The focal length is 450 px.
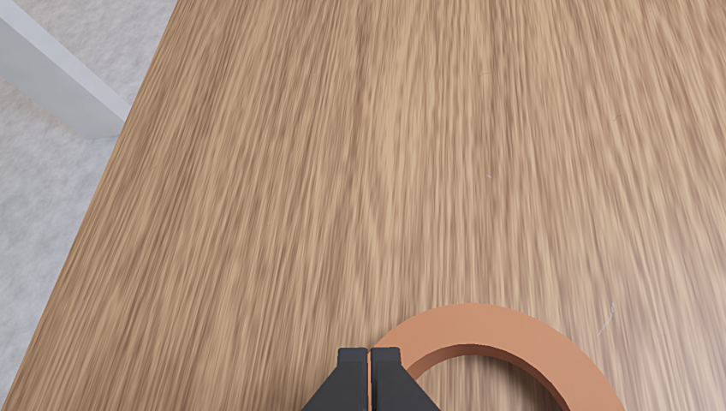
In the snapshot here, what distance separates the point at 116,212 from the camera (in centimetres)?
32.5

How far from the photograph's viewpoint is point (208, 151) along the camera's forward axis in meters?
0.326

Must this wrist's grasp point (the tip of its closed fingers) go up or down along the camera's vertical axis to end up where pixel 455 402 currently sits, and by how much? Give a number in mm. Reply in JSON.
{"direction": "down", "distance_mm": 36}

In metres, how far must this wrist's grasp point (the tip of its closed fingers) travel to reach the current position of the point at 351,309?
0.083

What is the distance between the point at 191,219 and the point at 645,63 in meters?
0.291

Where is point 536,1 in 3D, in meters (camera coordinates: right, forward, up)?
(0.115, 0.297, 0.136)

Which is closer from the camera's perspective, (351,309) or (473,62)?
(351,309)

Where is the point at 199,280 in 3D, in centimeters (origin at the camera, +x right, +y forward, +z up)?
(-10.0, 27.3, -4.6)

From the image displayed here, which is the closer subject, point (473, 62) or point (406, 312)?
point (406, 312)

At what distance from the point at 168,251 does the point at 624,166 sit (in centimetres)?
27.2

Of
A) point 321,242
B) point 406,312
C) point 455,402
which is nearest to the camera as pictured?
point 455,402

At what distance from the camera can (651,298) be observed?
7.62 inches

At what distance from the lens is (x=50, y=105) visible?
1511 millimetres

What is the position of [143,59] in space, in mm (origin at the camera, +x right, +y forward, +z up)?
(-901, 1831, 599)

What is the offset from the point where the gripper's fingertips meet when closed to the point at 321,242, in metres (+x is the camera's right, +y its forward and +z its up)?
(-0.026, 0.108, 0.029)

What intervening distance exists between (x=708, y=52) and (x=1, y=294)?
1.824m

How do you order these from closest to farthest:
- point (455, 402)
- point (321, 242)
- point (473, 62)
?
point (455, 402), point (321, 242), point (473, 62)

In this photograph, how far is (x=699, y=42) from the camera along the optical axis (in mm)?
245

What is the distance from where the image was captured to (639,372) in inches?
7.18

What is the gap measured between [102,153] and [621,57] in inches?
68.62

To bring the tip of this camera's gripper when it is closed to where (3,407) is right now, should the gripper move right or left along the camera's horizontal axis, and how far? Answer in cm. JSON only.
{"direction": "left", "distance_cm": 22.1}

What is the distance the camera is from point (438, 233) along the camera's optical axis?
0.239 meters

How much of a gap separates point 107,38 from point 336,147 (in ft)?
7.139

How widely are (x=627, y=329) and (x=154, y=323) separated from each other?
251 mm

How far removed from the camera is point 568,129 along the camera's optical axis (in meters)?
0.245

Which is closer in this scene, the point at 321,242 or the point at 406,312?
the point at 406,312

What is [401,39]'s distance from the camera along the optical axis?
0.320m
